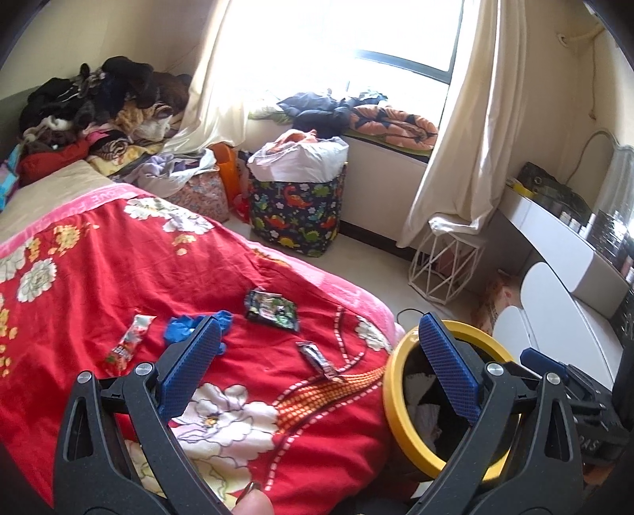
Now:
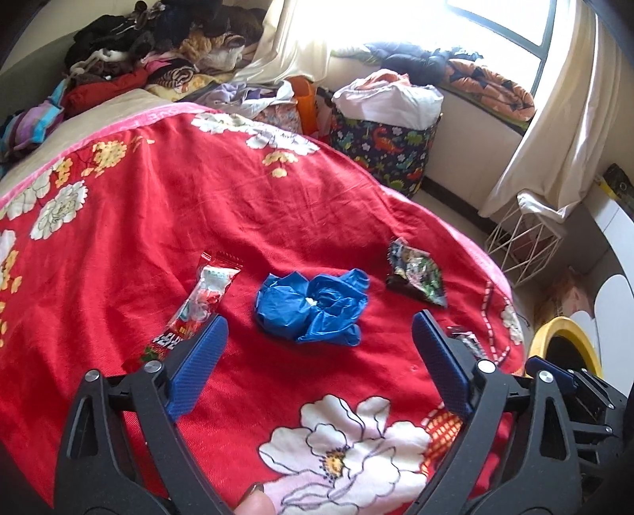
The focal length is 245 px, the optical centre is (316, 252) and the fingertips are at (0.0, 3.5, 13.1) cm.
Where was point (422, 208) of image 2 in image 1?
[278, 263]
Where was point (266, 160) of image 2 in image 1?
[174, 242]
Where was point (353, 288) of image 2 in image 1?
[219, 322]
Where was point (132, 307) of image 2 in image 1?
[99, 339]
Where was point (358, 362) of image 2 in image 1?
[224, 364]
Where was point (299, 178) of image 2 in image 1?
[194, 254]
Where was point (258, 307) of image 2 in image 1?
[165, 334]
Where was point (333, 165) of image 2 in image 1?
[218, 241]
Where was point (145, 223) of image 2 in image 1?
[101, 291]
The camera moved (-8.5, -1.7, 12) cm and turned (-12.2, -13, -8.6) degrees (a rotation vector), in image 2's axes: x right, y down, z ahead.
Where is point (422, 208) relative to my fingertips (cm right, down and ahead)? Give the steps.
Same point in image 1: (278, 263)
Lens distortion: too large to triangulate
Estimated depth ≈ 24.7 cm
Right of the camera ≈ 11.5 cm
Down from the camera ≈ -4.7 cm
Offset = (right, down, depth) - fingertips = (11.5, -4.7, 24.7) - (0.0, 3.5, 13.1) = (11.5, -8.2, 11.6) cm
Would the fingertips close on that exact spot? no
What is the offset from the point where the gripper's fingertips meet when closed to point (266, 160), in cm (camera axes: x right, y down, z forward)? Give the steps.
Same point in image 1: (174, 242)
Lens distortion: too large to triangulate
Estimated depth ≈ 28.3 cm
Right of the camera ≈ -6.2 cm
Down from the camera ≈ -11.3 cm
Offset = (right, down, depth) - fingertips = (-6.2, -11.3, 28.3) - (0.0, 3.5, 13.1) = (-6.2, -14.8, 15.2) cm
Would the fingertips close on that exact spot? no
